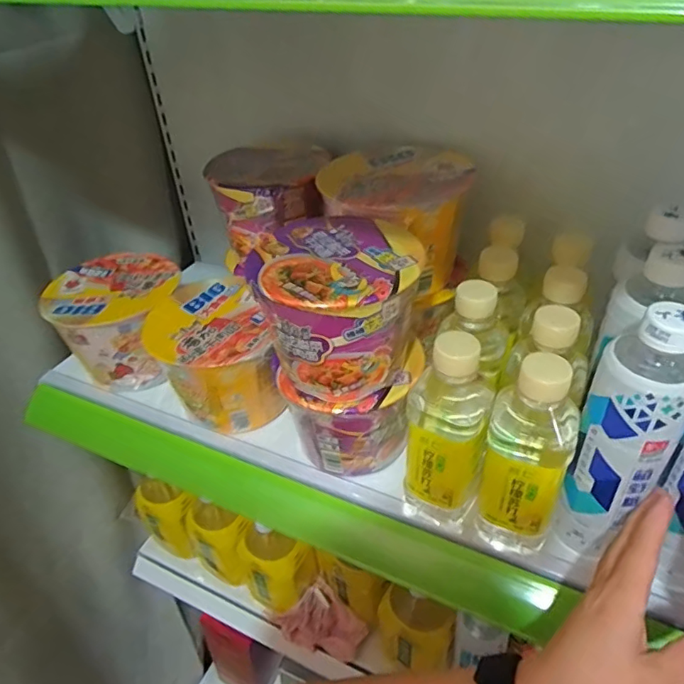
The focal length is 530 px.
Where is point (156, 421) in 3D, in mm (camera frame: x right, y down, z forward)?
(-198, 85, 562)

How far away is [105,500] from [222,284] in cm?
49.3

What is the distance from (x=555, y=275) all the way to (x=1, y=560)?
2.654 ft

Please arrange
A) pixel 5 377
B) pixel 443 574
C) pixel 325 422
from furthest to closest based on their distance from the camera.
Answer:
pixel 5 377 → pixel 443 574 → pixel 325 422

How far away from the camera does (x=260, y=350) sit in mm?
473

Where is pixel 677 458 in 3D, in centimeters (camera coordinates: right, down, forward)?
(22.3, 7.8, 34.9)

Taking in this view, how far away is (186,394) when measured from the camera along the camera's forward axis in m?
0.509

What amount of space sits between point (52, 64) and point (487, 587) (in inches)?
27.44

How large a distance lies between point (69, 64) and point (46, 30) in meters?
0.051

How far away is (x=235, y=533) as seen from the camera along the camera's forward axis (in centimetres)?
75.1

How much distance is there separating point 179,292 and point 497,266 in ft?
1.087

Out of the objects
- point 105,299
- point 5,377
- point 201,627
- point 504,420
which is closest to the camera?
point 504,420

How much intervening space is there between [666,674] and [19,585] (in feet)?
2.712

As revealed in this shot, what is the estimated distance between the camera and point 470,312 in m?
0.414

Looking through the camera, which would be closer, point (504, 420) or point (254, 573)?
point (504, 420)

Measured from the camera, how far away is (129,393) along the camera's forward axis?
0.601 meters

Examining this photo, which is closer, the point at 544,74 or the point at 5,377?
the point at 5,377

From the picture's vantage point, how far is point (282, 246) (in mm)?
420

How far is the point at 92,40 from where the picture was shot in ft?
1.985

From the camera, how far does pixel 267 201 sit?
51.9 centimetres

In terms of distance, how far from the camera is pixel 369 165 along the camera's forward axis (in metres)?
0.518

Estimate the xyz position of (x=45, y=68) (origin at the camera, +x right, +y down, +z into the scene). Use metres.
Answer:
(-0.331, -0.305, 0.585)

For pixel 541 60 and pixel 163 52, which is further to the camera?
pixel 541 60
